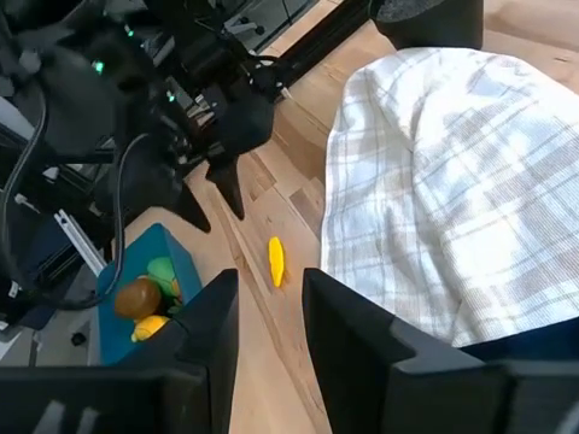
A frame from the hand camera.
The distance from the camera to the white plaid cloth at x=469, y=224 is 33.0 cm.
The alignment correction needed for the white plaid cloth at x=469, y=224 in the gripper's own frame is 18.6 cm right and 6.6 cm down.
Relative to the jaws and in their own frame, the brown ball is 13.3 cm left, 20.6 cm down and 31.5 cm forward.
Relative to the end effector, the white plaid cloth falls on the right.
